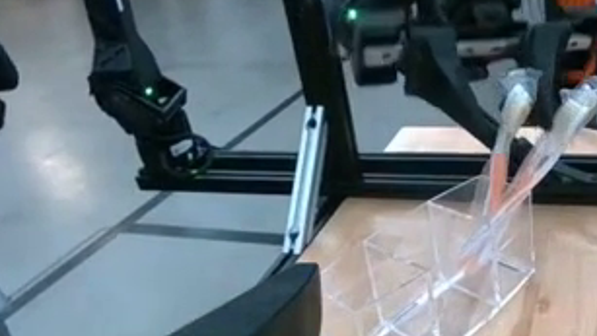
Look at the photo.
The spot at pixel <61, 121> closer than 2.2 m to the lens? No.
Depth of the spot at pixel <422, 171> from the viewer? [m] Tell me briefly. Around 0.68 m.
Need the farther of the spot at pixel <109, 150> and the spot at pixel <39, 298> from the camera. Tell me briefly. Looks like the spot at pixel <109, 150>.
Calculate the distance from the spot at pixel <39, 298> to the spot at pixel <327, 65>. [m] Tell me briefly. About 1.99 m, straight-line.
